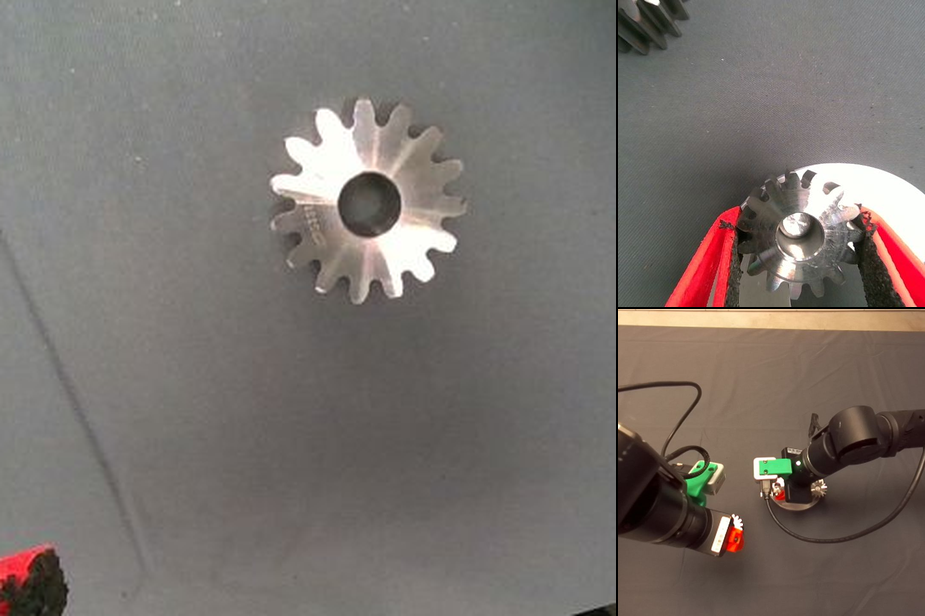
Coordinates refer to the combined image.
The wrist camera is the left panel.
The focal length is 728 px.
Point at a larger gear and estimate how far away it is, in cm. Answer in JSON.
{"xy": [368, 198], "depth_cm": 19.1}
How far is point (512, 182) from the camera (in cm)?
22.3
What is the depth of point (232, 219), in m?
0.217
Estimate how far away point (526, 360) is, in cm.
24.5
